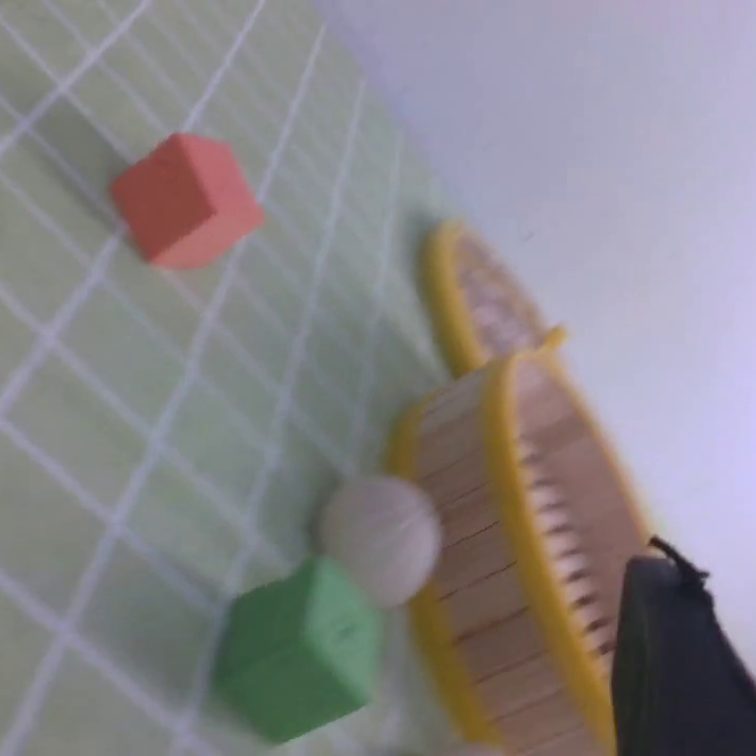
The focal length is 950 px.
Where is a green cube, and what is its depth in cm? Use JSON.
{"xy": [298, 654], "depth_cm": 27.6}
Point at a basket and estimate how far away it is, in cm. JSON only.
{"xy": [499, 444], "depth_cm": 41.6}
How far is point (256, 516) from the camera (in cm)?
33.8
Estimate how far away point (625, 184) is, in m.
0.797
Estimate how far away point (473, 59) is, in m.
0.740
